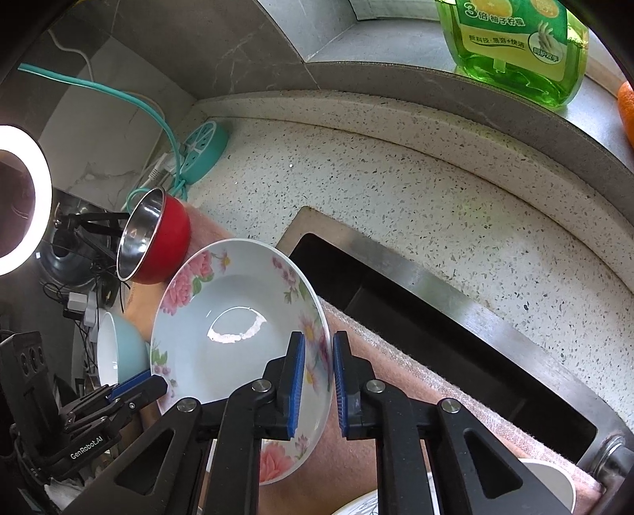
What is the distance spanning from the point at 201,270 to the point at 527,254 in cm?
25.7

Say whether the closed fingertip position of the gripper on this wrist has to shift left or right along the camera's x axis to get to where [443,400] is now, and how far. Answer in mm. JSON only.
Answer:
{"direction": "right", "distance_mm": 42}

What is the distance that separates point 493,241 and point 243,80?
338 millimetres

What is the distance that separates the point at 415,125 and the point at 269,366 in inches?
7.67

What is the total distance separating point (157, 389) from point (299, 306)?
0.469 ft

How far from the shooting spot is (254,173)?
0.900ft

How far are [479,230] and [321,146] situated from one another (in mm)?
180

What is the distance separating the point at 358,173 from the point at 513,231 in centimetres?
14.5

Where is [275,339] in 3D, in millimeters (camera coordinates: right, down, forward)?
(-30, 45, 164)

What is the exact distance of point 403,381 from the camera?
123mm

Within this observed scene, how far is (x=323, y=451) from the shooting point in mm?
130

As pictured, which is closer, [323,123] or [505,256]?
[505,256]

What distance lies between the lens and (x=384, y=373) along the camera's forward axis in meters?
0.13

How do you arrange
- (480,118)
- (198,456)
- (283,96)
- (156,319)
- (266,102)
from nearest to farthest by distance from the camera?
1. (198,456)
2. (480,118)
3. (156,319)
4. (283,96)
5. (266,102)

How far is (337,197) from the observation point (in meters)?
0.21

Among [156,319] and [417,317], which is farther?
[156,319]

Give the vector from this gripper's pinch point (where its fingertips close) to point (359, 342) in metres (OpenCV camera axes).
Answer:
(0.024, 0.004, 0.010)

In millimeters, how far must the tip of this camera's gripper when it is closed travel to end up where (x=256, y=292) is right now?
67

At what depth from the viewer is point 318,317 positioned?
126mm

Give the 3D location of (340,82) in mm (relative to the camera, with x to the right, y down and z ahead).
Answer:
(21, -175, 170)

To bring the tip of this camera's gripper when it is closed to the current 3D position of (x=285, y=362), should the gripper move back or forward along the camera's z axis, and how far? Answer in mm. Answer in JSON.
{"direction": "back", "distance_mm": 34}

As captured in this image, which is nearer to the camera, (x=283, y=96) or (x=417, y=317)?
(x=417, y=317)

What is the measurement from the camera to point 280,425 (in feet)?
0.21

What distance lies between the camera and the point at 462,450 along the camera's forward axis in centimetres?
4.5

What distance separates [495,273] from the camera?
0.14 meters

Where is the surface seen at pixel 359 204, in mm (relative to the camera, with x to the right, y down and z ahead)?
(36, -60, 203)

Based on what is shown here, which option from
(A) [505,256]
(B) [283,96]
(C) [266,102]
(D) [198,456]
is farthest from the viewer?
(C) [266,102]
